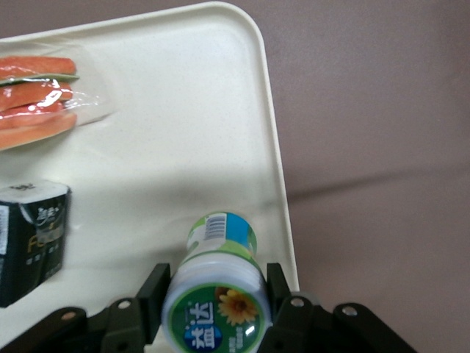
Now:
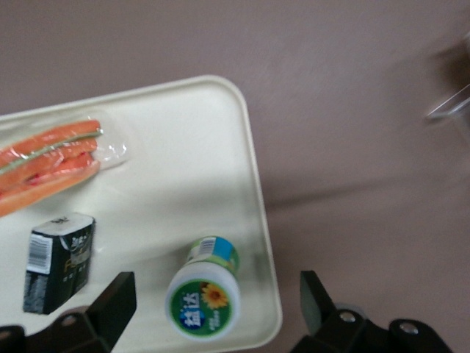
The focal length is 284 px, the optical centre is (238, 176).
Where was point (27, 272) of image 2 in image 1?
out of view
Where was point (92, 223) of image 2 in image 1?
[67, 192]
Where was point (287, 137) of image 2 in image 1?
[313, 85]
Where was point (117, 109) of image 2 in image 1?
[97, 46]
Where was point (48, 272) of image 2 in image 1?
[4, 251]
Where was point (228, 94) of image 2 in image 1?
[240, 28]
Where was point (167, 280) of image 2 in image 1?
hidden
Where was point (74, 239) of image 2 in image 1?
[41, 210]
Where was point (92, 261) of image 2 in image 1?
[68, 241]
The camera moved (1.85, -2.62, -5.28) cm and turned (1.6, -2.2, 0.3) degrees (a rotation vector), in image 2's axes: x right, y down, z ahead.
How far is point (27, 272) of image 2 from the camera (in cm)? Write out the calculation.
Match in image 1: out of view, so can't triangulate
Estimated depth ≈ 23.1 cm
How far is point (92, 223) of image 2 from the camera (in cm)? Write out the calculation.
Match in image 1: (67, 192)
Lens distortion: small
With the camera's turn undone = (67, 192) rotated by (-1.6, 2.2, -0.3) degrees = (81, 200)
Disparity in y = 200 − 223 = -23 px
Pixels from centre = 200 − 176 = 24 px
Depth = (focal length × move down − pixels from centre × move ahead) ÷ disparity = (284 × (-2.62) − 24 × (-5.28)) ÷ (-23) = (-744.08 − (-126.72)) ÷ (-23) = -617.36 ÷ (-23) = 26.8 cm
